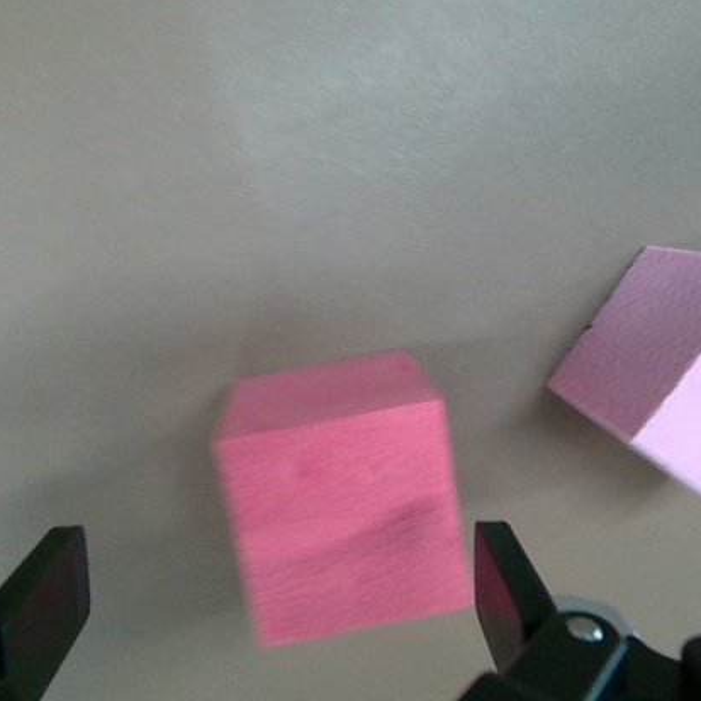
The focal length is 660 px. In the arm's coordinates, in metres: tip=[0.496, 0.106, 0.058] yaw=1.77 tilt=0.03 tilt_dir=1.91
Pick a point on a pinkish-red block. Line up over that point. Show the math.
Pinkish-red block: at (333, 455)
Spot straight below the gripper: (281, 522)
Error right in the image: about 0.014 m
Error up in the image: about 0.018 m
Image right, in the arm's axes = (cos(yaw), sin(yaw)) = (cos(1.77), sin(1.77)) = (-0.198, 0.980)
Image up, in the arm's axes = (-sin(yaw), cos(yaw)) = (-0.980, -0.198)
Move = error right * image right + error up * image up = 0.014 * (-0.198, 0.980) + 0.018 * (-0.980, -0.198) = (-0.020, 0.010) m
Target = tip + move = (0.496, 0.106) + (-0.020, 0.010) = (0.476, 0.116) m
Distance to move = sqrt((-0.020)^2 + 0.010^2) = 0.022 m
Lined up to begin with (within 0.02 m)? 0.022 >= 0.02, so no
